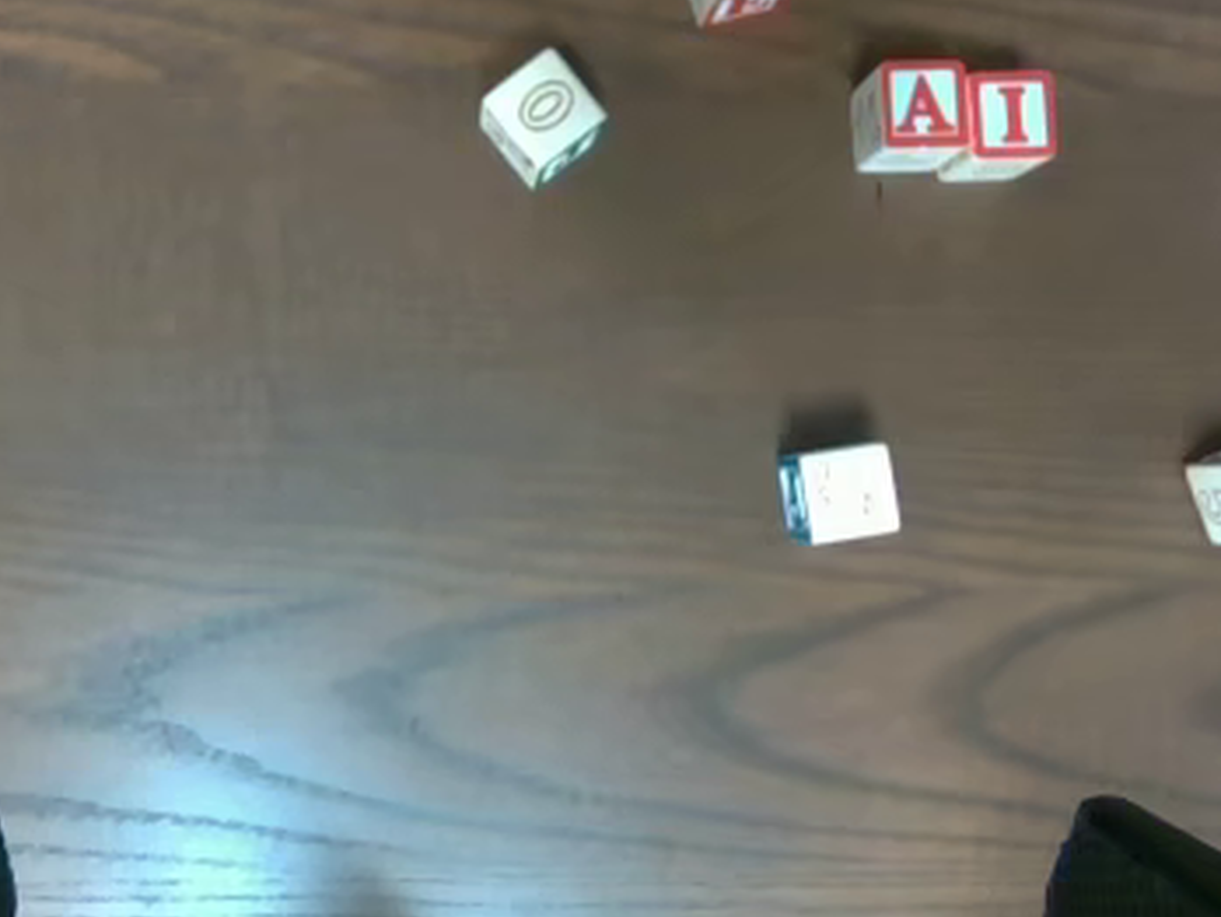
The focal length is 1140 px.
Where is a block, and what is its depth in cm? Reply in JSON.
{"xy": [537, 110], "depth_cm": 37.5}
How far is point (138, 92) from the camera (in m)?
0.398
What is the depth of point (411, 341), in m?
0.401
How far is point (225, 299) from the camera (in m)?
0.398
